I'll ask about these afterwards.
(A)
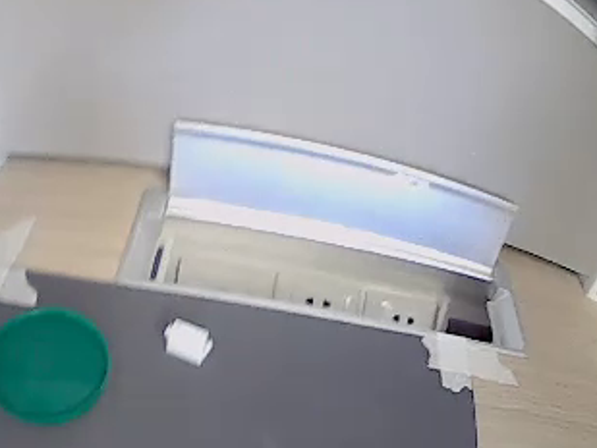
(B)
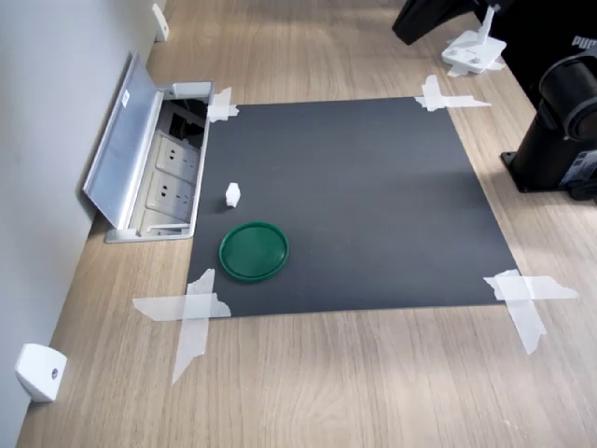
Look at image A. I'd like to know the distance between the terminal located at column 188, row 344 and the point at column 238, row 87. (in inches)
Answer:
7.8
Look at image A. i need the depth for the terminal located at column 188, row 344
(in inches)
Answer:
13.6
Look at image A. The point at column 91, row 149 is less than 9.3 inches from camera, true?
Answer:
No
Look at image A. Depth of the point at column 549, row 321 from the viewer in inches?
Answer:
18.2
